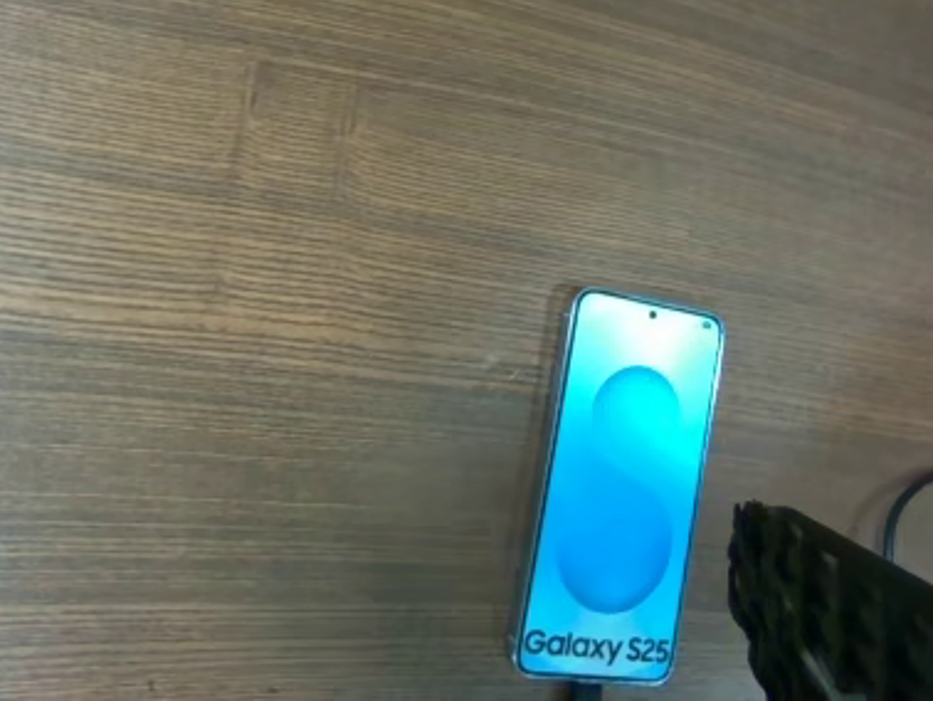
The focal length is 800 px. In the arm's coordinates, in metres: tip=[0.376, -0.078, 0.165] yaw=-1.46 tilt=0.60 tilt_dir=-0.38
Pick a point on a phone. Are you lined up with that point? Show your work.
Phone: pixel (645, 344)
Spot straight below the gripper: (203, 391)
Error right in the picture ~ 0.168 m
Error up in the picture ~ 0.016 m
Picture right, in the arm's axes = (cos(yaw), sin(yaw)) = (cos(-1.46), sin(-1.46)) = (0.111, -0.994)
Picture up, in the arm's axes = (-sin(yaw), cos(yaw)) = (0.994, 0.111)
Move = error right * picture right + error up * picture up = 0.168 * (0.111, -0.994) + 0.016 * (0.994, 0.111) = (0.035, -0.165) m
Target = tip + move = (0.376, -0.078) + (0.035, -0.165) = (0.411, -0.243) m
Distance to move = sqrt(0.035**2 + (-0.165)**2) = 0.169 m
Lined up (within 0.02 m)? 0.169 >= 0.02, so no
